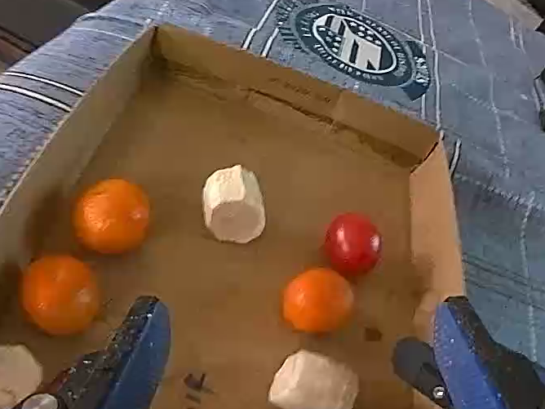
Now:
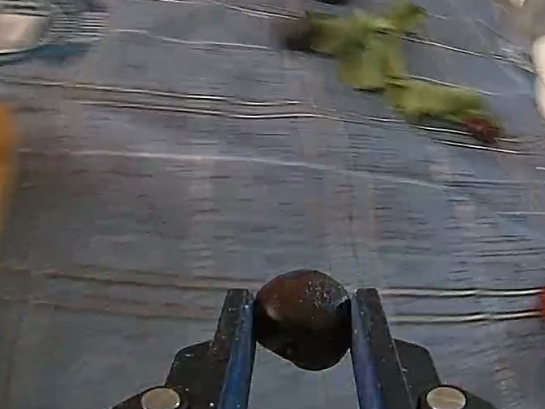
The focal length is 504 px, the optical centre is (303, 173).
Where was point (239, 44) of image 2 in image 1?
[517, 118]
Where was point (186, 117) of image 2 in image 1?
[502, 168]
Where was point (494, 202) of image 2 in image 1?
out of view
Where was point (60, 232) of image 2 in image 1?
hidden
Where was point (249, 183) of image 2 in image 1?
out of view
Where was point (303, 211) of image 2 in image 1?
out of view
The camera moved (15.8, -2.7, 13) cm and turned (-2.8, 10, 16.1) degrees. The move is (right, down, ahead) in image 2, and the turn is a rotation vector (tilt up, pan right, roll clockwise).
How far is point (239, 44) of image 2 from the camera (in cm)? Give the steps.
In image 1: (517, 118)
Lens distortion: too large to triangulate
Estimated depth ~ 37.5 cm
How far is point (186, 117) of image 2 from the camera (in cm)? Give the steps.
In image 1: (502, 168)
Lens distortion: too large to triangulate
Estimated depth ~ 29.8 cm
